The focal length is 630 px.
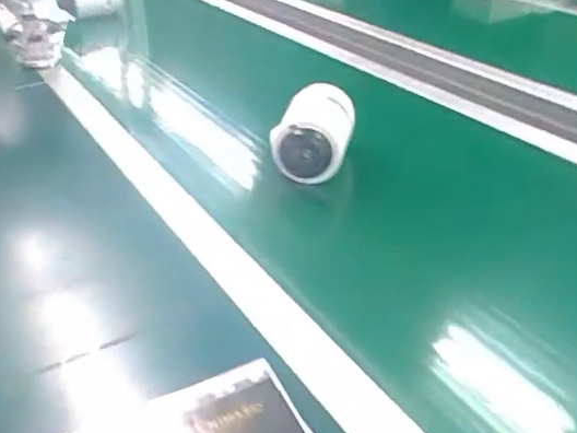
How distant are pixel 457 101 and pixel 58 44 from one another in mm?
656

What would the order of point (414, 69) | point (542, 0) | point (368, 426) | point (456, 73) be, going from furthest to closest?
point (542, 0), point (414, 69), point (456, 73), point (368, 426)

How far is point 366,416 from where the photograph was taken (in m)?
0.432

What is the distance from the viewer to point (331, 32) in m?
1.274

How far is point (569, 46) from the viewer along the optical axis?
1290 mm

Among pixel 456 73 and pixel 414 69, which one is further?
pixel 414 69

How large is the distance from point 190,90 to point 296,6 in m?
0.654

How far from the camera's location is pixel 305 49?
126.8 cm

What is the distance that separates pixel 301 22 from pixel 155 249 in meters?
0.843

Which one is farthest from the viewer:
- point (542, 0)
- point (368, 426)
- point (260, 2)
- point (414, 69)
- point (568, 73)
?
point (260, 2)

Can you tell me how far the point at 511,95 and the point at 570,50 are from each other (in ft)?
1.777

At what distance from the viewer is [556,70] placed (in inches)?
55.62

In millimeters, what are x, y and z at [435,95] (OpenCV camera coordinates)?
(215, -176, 924)

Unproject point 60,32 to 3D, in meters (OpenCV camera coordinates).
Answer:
(-0.375, -0.303, 1.038)

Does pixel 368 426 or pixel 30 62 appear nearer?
pixel 368 426

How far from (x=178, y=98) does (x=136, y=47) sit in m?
0.237

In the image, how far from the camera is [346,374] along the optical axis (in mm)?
454

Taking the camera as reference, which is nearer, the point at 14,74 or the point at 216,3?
the point at 14,74

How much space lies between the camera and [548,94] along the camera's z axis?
85.1 cm

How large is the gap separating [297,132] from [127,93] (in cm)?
158.9

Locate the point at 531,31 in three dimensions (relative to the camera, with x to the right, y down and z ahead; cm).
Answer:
(50.4, -38.4, 131.5)

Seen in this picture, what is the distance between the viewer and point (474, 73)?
0.916 meters

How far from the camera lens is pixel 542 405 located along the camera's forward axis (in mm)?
2039
